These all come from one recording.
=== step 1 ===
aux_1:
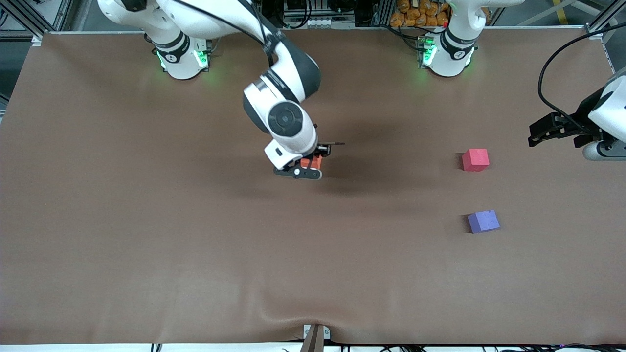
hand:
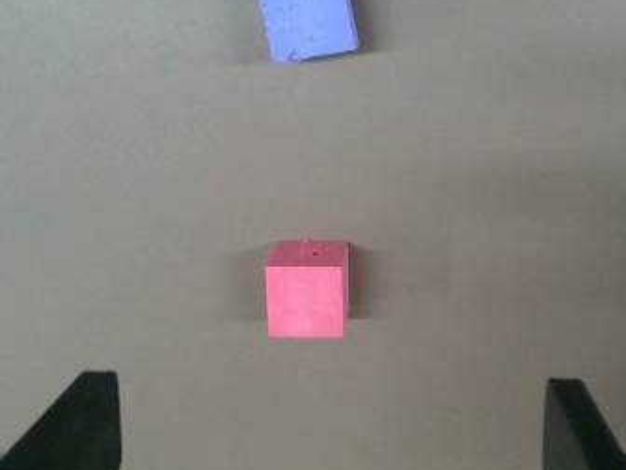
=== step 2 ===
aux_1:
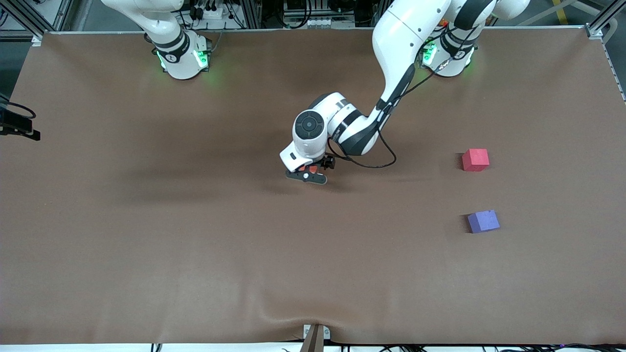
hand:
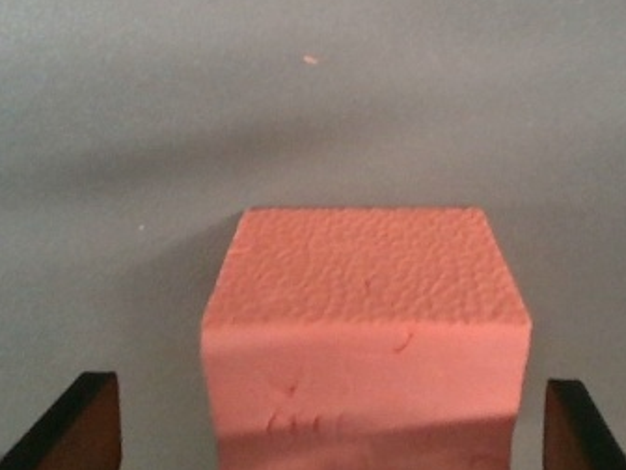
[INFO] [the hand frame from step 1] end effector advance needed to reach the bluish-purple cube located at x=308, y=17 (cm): 36.9
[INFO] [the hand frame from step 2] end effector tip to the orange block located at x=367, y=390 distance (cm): 4.0
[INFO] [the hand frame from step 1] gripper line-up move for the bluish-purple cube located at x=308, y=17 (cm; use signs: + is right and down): (-4.1, -12.3)
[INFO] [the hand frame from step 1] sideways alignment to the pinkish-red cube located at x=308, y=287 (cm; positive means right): -4.5
